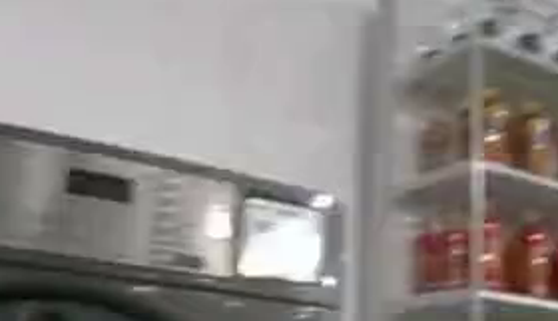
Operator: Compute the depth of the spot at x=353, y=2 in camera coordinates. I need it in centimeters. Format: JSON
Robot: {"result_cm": 216.2}
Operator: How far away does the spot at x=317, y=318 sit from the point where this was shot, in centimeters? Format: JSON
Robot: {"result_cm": 76.4}
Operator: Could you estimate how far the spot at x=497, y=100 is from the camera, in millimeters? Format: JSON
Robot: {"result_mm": 1950}
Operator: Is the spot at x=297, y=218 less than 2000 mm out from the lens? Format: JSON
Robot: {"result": true}
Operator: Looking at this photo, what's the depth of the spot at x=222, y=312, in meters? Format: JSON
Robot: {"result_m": 0.694}
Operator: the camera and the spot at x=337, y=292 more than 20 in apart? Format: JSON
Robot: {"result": true}
